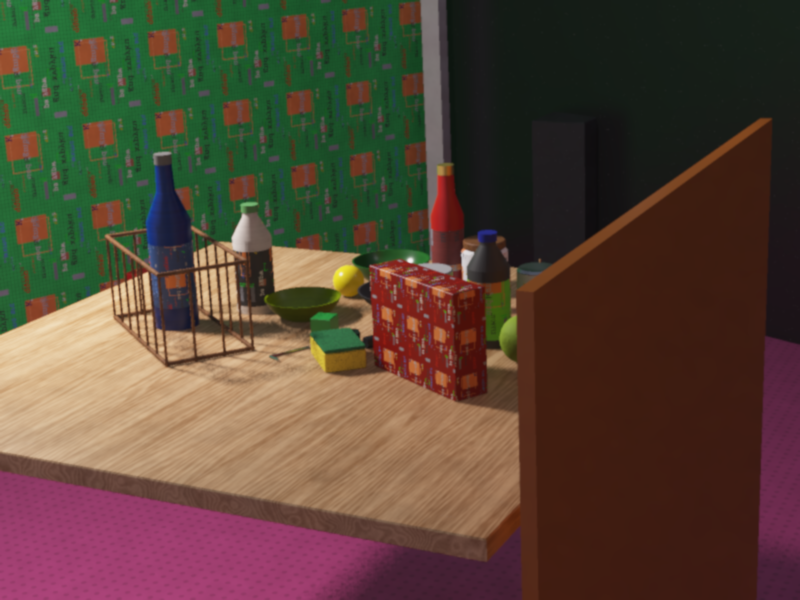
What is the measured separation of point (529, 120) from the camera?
5.449 metres

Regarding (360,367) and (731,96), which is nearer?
(360,367)

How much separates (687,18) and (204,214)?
72.94 inches

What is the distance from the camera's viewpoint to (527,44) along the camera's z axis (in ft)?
17.619

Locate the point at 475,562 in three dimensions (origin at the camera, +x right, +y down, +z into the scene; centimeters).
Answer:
(17.5, 60.9, 330.7)

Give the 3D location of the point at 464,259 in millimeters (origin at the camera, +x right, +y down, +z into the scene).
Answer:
(116, -73, 2557)

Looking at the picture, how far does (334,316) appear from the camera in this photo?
93.36 inches

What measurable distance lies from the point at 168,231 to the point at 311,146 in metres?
3.127

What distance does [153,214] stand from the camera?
240.4 centimetres

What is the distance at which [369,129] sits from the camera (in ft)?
18.547

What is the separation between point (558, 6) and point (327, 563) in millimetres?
2629

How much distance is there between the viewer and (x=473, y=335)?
80.75 inches

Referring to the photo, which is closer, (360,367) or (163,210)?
(360,367)

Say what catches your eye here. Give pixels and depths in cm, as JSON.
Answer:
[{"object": "bottle", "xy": [259, 260], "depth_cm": 249.3}, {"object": "bowl", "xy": [302, 302], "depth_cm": 253.5}]

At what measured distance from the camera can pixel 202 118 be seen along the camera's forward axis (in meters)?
5.153

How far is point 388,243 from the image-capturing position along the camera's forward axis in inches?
229.58

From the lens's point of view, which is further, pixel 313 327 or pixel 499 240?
pixel 499 240

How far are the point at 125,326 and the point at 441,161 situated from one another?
3342mm
